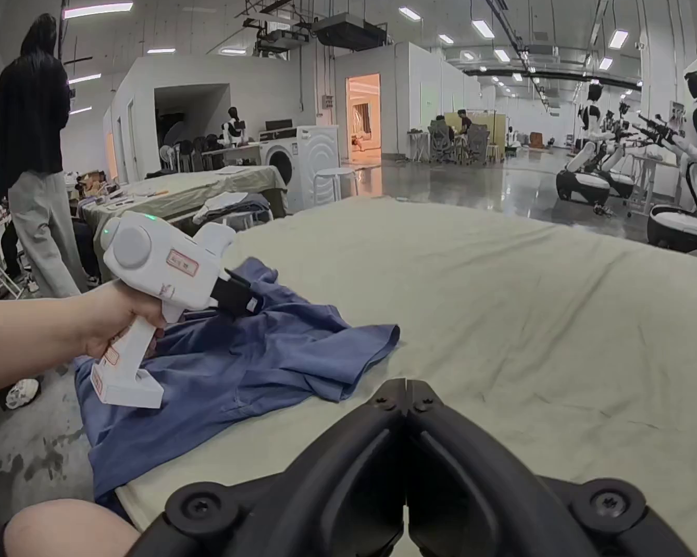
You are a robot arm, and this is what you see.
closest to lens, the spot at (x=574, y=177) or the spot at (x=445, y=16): spot at (x=574, y=177)
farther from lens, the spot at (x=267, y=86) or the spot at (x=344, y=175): spot at (x=267, y=86)
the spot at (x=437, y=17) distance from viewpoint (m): 5.77
